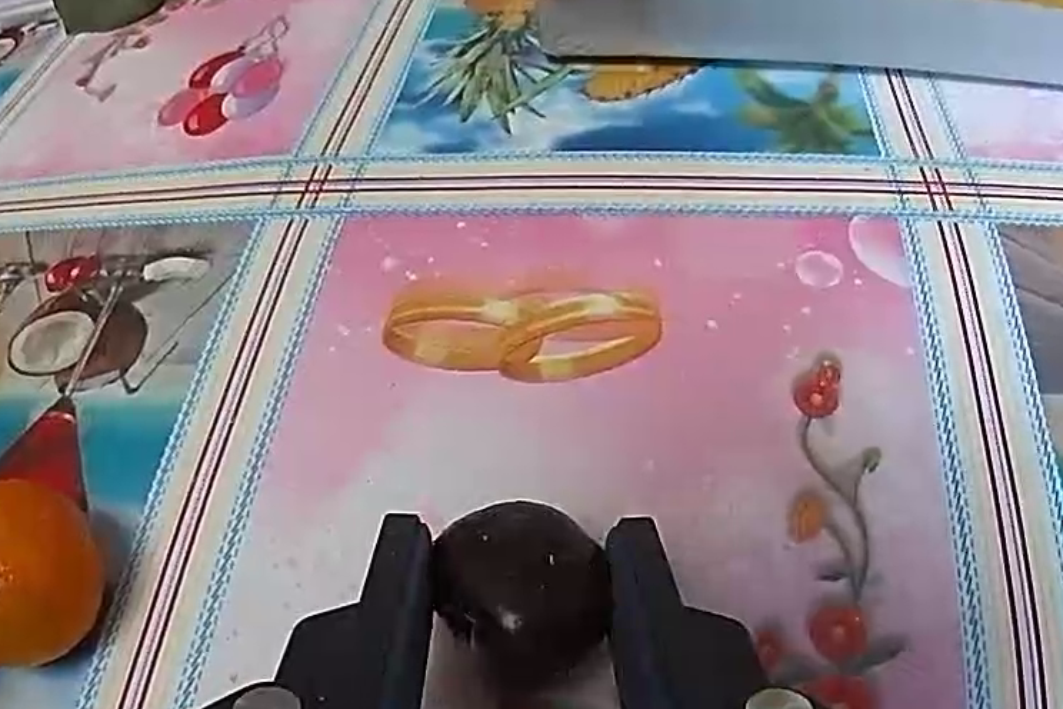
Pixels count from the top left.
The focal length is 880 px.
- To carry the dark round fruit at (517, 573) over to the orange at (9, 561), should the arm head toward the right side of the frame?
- No
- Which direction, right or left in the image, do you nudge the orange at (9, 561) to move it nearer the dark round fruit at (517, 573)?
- Right
